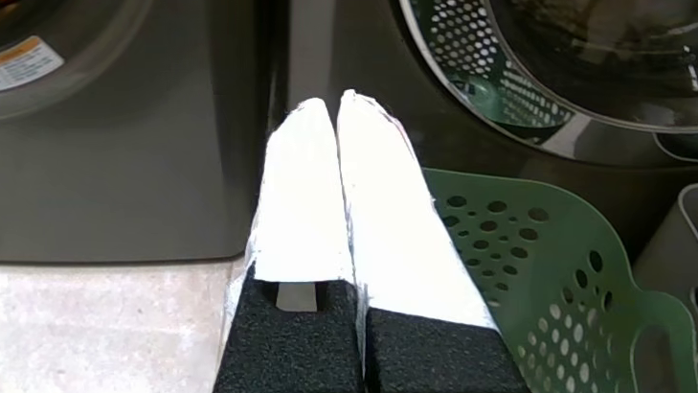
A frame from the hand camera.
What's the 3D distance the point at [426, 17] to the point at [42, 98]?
around 385 millimetres
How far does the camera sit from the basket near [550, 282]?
around 672 millimetres
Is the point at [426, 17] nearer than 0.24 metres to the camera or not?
no
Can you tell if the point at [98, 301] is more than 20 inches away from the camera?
yes
